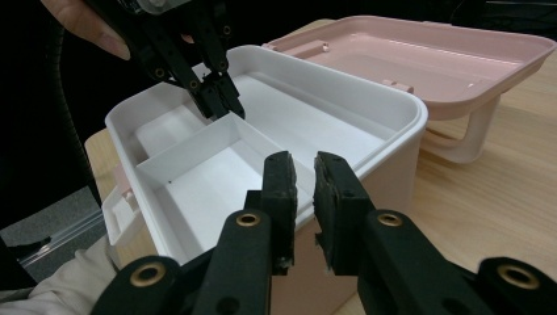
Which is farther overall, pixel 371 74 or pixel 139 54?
pixel 371 74

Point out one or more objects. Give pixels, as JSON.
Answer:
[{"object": "thin divider", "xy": [191, 141]}]

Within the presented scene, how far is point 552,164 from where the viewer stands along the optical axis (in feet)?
0.848

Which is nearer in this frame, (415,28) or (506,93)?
(415,28)

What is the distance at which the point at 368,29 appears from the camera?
0.356 metres

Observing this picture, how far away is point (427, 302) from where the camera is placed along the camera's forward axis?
45mm

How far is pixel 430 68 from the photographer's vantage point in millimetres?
268

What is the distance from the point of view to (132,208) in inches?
6.63

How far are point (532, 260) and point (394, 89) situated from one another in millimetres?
166

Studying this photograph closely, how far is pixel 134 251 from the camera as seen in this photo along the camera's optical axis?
29.0 cm

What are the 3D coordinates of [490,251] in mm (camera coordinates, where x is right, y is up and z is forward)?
(162, -72, 215)

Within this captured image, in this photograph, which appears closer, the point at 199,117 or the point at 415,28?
the point at 199,117

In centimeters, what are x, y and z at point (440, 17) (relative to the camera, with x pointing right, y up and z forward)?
(91.9, 78.9, 160.2)

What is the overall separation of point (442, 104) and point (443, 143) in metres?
0.108

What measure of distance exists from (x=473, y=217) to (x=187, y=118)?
0.867 feet

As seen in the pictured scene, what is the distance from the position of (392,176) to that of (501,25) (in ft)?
7.125

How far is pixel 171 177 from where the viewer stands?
0.636 ft

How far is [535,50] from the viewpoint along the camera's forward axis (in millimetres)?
229
